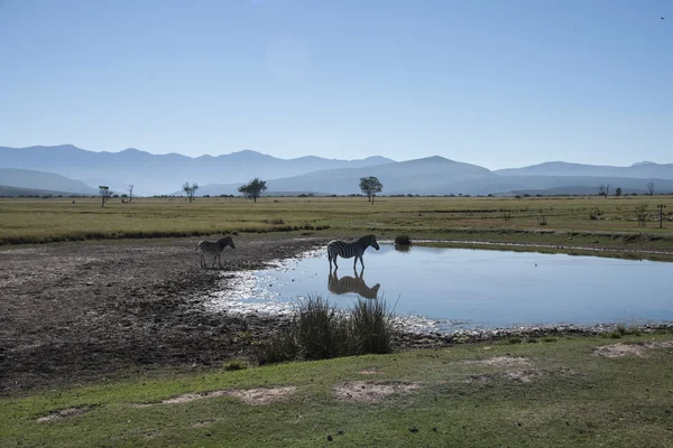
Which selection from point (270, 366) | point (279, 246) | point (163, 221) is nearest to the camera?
point (270, 366)

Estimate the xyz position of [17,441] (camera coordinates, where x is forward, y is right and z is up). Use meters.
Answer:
(7.99, -4.22, -2.88)

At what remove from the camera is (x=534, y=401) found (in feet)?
30.6

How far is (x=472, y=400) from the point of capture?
942 cm

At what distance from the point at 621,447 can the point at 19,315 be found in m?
17.2

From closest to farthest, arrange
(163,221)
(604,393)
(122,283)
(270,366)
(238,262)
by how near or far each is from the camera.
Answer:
(604,393) → (270,366) → (122,283) → (238,262) → (163,221)

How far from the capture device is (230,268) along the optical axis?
3116 centimetres

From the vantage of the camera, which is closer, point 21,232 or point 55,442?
point 55,442

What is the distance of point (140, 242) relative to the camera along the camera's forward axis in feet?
144

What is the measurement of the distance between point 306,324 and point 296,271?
1645 cm

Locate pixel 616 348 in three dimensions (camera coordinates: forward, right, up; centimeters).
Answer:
(1279, 592, -264)

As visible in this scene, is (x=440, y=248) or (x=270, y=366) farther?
(x=440, y=248)

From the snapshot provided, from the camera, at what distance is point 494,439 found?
789 cm

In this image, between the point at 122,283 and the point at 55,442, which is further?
the point at 122,283

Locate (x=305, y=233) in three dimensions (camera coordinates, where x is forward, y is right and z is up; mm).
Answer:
(52906, -2698, -834)

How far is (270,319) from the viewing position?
61.1 ft

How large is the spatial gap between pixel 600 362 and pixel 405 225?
47.8m

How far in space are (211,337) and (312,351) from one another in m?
3.68

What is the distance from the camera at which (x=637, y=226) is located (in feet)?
152

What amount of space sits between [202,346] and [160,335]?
74.2 inches

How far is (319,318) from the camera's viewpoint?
14172mm

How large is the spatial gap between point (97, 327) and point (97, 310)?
2.67m

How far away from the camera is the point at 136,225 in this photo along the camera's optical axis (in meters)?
54.9
